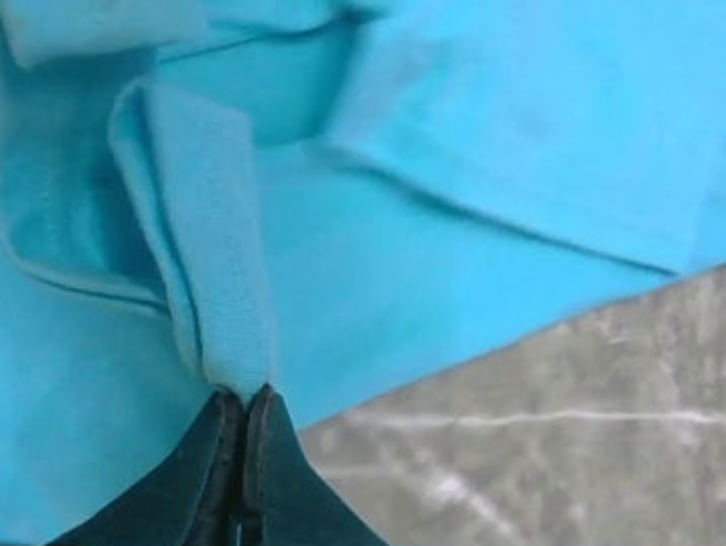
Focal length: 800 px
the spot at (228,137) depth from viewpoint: 146 millimetres.
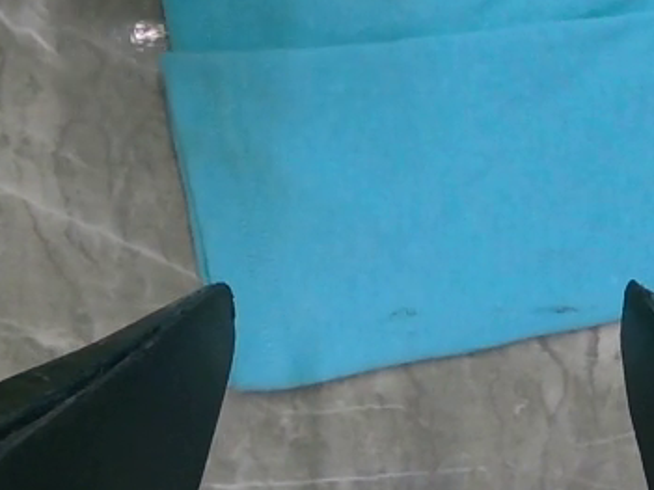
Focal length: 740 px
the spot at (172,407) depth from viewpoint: 125 millimetres.
